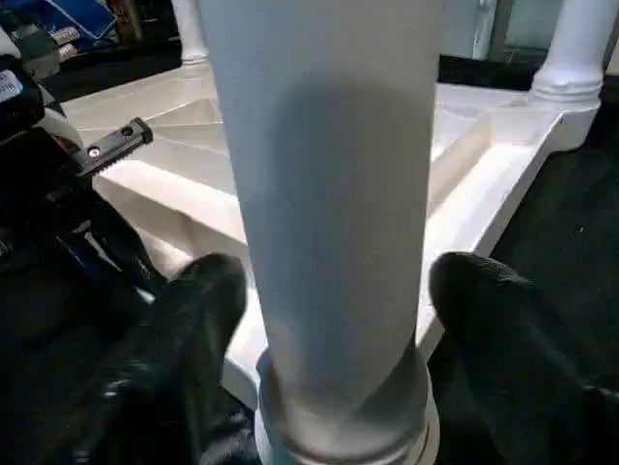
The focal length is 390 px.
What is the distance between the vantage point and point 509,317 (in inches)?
2.84

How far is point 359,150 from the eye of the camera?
52 millimetres

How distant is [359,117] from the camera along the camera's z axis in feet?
0.164

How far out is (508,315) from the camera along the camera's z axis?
0.072 meters

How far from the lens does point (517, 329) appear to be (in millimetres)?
70

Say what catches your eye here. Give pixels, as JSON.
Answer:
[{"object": "leg", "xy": [329, 194]}]
